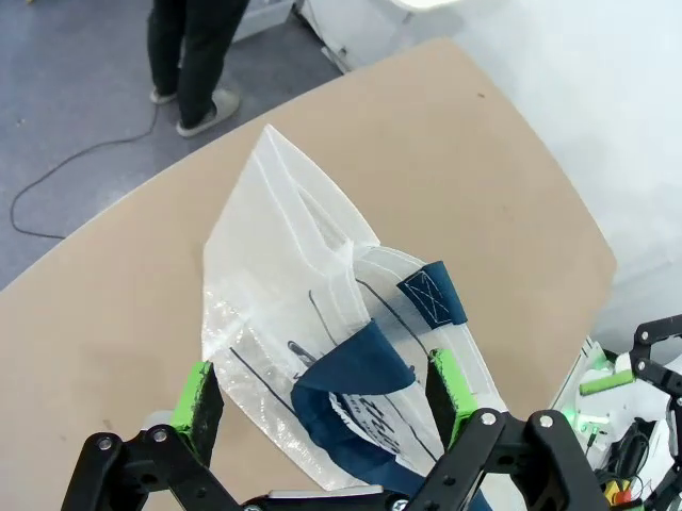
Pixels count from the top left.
Q: Is the point at [328, 440] or is the point at [112, 162] the farther one from the camera?
A: the point at [112, 162]
Q: Which is at less depth: the point at [568, 224] or the point at [317, 63]?
A: the point at [568, 224]
Q: Please identify which of the point at [80, 492] and the point at [660, 235] is nearest the camera.
A: the point at [80, 492]
Q: I'm wondering how far the point at [317, 63] is from the point at [328, 440].
A: roughly 72.5 inches
Q: Is the point at [134, 180] out past 120 inches from the camera? Answer yes or no.
A: no
Q: Now find how far the point at [80, 492] is from the point at [660, 235].
A: roughly 60.8 inches
